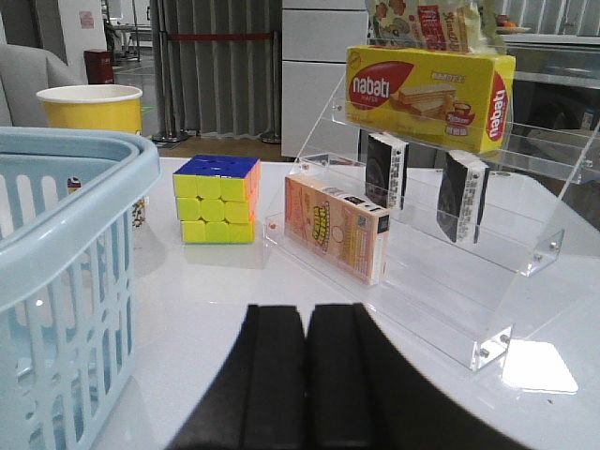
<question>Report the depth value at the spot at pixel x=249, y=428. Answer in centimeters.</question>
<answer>About 7.6 cm</answer>
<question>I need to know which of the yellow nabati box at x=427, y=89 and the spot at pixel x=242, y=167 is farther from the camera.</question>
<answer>The spot at pixel x=242, y=167</answer>
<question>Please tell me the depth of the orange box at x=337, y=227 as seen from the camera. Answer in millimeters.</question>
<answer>About 510 mm</answer>
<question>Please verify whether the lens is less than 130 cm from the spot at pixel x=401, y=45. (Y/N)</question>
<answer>Y</answer>
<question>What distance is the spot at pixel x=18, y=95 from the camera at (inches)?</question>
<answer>About 59.2 in</answer>
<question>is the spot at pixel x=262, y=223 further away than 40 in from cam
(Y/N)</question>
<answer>N</answer>
